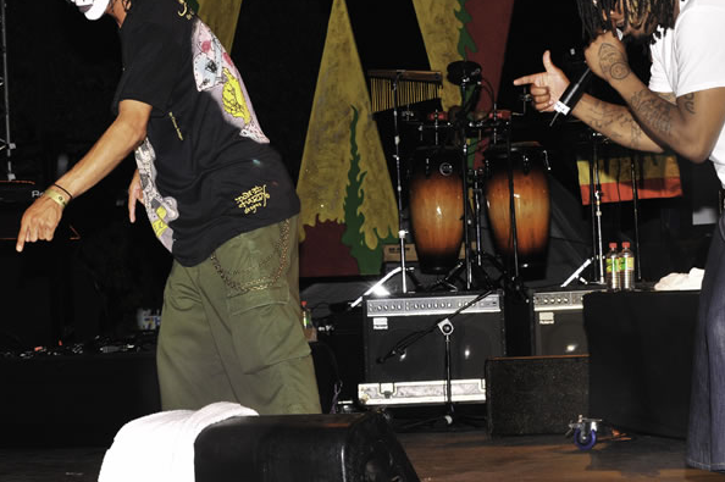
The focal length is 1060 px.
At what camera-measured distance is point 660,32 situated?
9.01 feet

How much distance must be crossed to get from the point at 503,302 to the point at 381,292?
1.11 meters

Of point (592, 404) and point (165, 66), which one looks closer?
point (165, 66)

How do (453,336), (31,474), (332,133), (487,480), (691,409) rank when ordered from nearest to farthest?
(691,409), (487,480), (31,474), (453,336), (332,133)

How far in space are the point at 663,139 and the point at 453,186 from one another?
5.51 m

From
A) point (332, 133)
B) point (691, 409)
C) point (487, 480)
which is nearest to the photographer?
point (691, 409)

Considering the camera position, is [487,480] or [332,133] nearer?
[487,480]

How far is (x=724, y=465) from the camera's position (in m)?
2.55

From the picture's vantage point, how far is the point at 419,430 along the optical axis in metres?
6.80

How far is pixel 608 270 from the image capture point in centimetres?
626

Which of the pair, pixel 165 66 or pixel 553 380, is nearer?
pixel 165 66

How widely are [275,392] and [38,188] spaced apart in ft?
16.5

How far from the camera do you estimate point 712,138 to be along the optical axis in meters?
2.58

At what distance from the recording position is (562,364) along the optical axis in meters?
5.73

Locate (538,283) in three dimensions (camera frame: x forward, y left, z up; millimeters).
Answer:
(9349, -1539, -372)

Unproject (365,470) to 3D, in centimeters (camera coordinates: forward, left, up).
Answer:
(224, -1, -48)

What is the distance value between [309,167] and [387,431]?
6744 millimetres

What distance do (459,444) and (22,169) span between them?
5.36 m

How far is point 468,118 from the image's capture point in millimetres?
7822

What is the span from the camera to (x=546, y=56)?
9.60ft

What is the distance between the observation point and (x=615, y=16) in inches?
107

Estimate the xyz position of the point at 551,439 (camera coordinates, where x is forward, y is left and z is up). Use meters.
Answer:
(5.85, -1.03, -1.08)

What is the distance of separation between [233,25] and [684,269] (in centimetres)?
407
